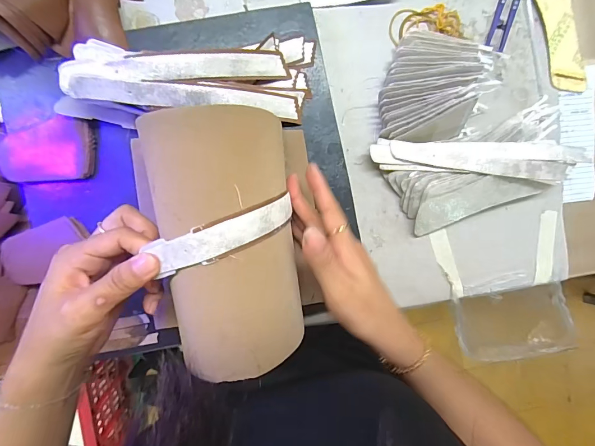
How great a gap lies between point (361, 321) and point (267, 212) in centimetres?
11.4

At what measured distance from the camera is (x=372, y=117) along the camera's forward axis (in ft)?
1.222

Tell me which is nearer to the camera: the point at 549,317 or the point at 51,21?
the point at 51,21

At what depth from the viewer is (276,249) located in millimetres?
253

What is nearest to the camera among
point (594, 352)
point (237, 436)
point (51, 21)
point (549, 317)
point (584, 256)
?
point (237, 436)

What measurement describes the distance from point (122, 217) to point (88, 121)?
0.396ft

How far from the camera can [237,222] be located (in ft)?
0.755

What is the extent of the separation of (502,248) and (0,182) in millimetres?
513

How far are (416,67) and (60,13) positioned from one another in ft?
1.054

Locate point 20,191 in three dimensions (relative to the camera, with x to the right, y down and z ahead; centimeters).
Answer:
(-25.9, -3.0, 34.6)

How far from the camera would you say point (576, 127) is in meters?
0.383

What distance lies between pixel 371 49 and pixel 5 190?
0.379m

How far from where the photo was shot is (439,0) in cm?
36.1

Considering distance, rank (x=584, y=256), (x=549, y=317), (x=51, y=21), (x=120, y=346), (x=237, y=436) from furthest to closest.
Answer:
(x=549, y=317)
(x=584, y=256)
(x=120, y=346)
(x=51, y=21)
(x=237, y=436)

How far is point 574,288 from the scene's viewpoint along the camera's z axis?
1.178 m

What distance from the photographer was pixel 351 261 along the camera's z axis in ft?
0.906

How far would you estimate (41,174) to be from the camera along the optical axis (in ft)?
1.096

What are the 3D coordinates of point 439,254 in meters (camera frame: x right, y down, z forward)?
(0.162, 0.035, 0.390)

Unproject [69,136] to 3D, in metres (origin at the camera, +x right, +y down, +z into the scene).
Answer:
(-0.207, -0.079, 0.333)

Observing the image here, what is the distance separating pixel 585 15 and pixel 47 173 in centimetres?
57.4

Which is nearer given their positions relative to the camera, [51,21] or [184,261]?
[184,261]

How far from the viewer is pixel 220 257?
0.229 m

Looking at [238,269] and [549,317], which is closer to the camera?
[238,269]
